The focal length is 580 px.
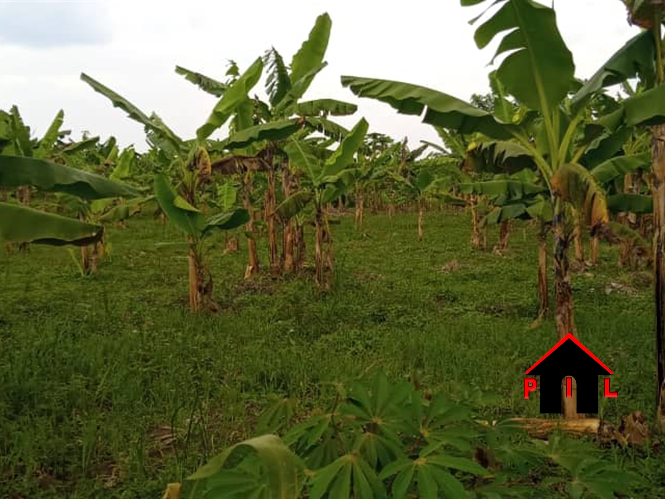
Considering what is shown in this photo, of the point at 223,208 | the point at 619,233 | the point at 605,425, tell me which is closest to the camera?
the point at 605,425

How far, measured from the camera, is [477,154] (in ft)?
15.3

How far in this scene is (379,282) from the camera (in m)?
9.55

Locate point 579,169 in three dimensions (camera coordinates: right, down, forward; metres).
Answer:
(1.55, -0.50, 3.63)

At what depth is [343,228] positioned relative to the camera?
64.9 ft

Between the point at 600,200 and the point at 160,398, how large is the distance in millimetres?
3238

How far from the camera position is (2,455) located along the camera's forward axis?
338cm

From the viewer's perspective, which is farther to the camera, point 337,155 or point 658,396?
point 337,155

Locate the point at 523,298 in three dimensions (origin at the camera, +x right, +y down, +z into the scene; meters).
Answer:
(2.71, 0.69, 8.23)

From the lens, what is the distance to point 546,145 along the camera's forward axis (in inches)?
173

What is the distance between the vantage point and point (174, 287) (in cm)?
920

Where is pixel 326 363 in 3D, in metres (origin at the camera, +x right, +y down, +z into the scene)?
(-0.06, 0.98, 5.00)

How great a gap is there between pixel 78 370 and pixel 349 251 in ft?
30.7

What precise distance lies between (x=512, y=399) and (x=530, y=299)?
13.9 feet

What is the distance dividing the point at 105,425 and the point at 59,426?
31cm

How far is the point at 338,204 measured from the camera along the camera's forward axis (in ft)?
91.7

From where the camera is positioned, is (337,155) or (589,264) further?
(589,264)

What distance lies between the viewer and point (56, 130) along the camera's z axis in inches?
363

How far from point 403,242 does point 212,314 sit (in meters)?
9.00

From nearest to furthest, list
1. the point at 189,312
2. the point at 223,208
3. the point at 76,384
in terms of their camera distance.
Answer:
the point at 76,384 < the point at 189,312 < the point at 223,208

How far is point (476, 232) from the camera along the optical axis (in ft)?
45.8

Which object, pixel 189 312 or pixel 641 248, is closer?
pixel 189 312

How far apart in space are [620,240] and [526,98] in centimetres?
140
